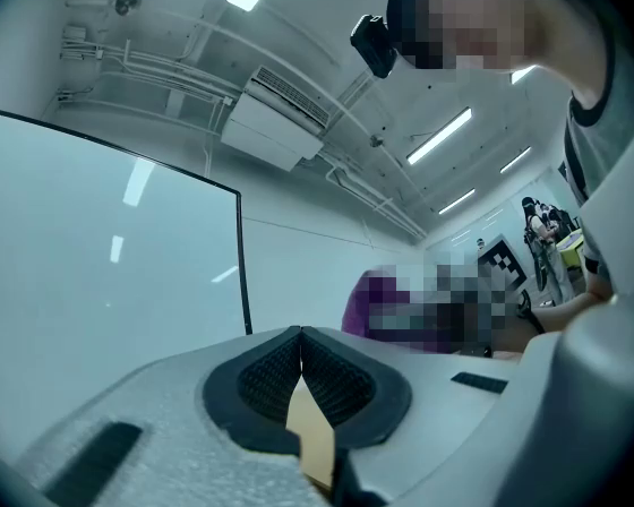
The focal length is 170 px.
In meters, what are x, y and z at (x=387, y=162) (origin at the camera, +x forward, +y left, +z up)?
(3.062, -1.436, 1.781)

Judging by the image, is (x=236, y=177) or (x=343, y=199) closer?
(x=236, y=177)

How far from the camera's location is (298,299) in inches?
56.12

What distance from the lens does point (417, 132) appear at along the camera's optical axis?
2463 mm

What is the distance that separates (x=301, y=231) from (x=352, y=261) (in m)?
0.828

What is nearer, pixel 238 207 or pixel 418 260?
pixel 238 207

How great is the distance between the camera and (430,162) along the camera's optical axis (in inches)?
126.53

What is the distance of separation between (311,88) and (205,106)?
3.963 ft

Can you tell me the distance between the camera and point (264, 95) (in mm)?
1086

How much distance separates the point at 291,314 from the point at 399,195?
13.442ft

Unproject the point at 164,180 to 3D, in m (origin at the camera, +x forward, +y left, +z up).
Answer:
(0.367, 0.447, 0.214)

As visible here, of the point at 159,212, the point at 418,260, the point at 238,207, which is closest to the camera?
the point at 159,212

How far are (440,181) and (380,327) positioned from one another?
17.227 ft

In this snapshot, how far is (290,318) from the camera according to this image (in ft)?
4.252

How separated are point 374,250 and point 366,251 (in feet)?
0.923

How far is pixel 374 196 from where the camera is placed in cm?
269.9

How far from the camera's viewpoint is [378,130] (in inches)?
92.27

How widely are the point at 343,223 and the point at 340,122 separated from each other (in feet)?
4.909

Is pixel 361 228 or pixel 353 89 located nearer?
pixel 353 89

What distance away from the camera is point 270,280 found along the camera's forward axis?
4.328 ft

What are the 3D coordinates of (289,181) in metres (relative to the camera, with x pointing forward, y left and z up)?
(2.091, 0.349, 0.935)

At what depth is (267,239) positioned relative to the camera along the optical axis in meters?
1.470

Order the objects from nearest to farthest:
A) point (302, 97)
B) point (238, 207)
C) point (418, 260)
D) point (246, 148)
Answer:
point (238, 207) < point (302, 97) < point (246, 148) < point (418, 260)
